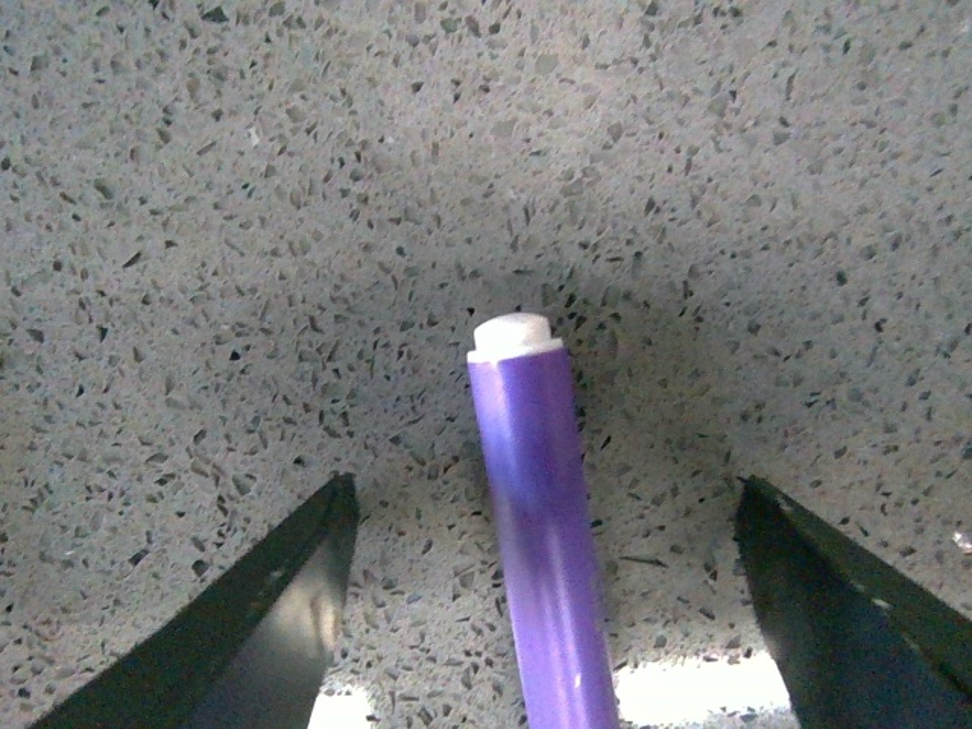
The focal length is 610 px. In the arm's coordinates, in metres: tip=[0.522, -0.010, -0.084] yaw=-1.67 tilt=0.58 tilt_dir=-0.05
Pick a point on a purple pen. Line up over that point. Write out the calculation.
Purple pen: pixel (518, 363)
Going straight down, the gripper lands at: (539, 501)
Gap right in the image ≈ -0.004 m
Gap up in the image ≈ 0.022 m
Image right, in the arm's axes = (cos(yaw), sin(yaw)) = (cos(-1.67), sin(-1.67)) = (-0.099, -0.995)
Image up, in the arm's axes = (-sin(yaw), cos(yaw)) = (0.995, -0.099)
Move = gap right · image right + gap up · image up = -0.004 · (-0.099, -0.995) + 0.022 · (0.995, -0.099) = (0.022, 0.002) m
Goal = tip + move = (0.522, -0.010) + (0.022, 0.002) = (0.544, -0.008) m
Distance to move = √(0.022² + 0.002²) = 0.022 m
Lined up before moving (within 0.02 m)? 0.022 ≥ 0.02, so no
